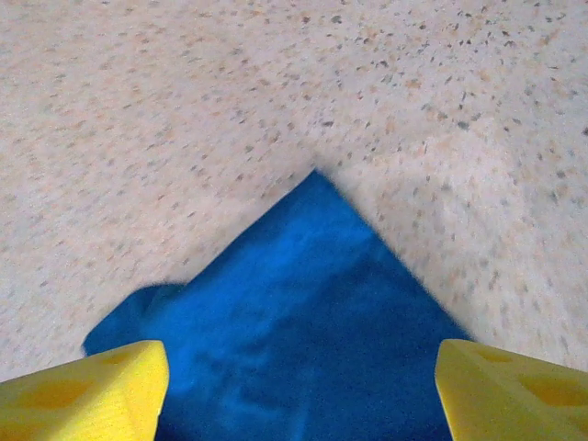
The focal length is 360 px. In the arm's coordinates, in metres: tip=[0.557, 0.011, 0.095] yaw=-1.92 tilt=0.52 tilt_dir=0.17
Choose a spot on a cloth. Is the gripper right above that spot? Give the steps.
Cloth: at (305, 337)
Where the gripper would land: (345, 297)
Offset right in the picture ≈ -0.019 m
Offset up in the picture ≈ -0.021 m
Picture right, in the arm's axes = (cos(yaw), sin(yaw)) = (cos(-1.92), sin(-1.92)) = (-0.342, -0.940)
Picture up, in the arm's axes = (-sin(yaw), cos(yaw)) = (0.940, -0.342)
Move = offset right × picture right + offset up × picture up = -0.019 × (-0.342, -0.940) + (-0.021) × (0.940, -0.342) = (-0.013, 0.025) m
New position = tip + move = (0.557, 0.011) + (-0.013, 0.025) = (0.544, 0.036) m
Distance to move = √((-0.013)² + 0.025²) = 0.028 m
Lined up (within 0.02 m)? 0.028 ≥ 0.02, so no
